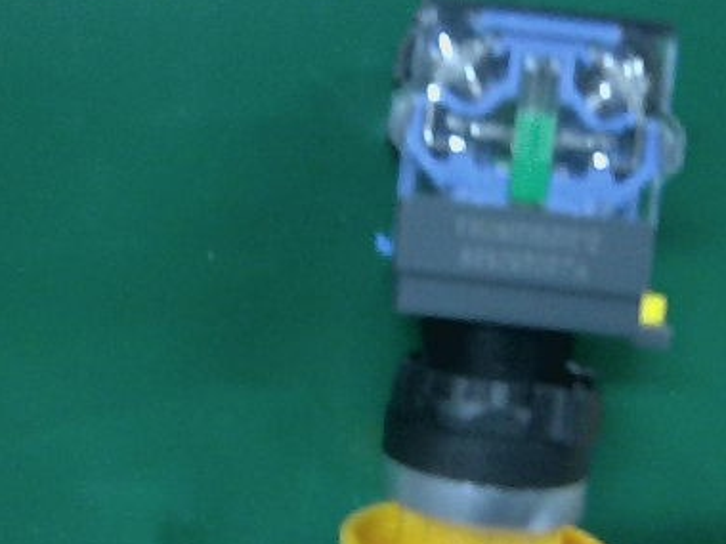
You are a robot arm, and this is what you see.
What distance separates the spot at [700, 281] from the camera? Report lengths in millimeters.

Around 135 mm

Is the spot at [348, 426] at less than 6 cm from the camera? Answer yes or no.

No

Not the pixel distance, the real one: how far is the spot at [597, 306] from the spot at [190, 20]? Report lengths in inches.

Around 2.8 in

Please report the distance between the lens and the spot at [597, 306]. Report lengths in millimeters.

Around 109 mm

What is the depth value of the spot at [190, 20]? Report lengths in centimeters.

Around 13.0 cm

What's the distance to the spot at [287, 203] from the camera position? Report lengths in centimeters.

Around 13.4 cm

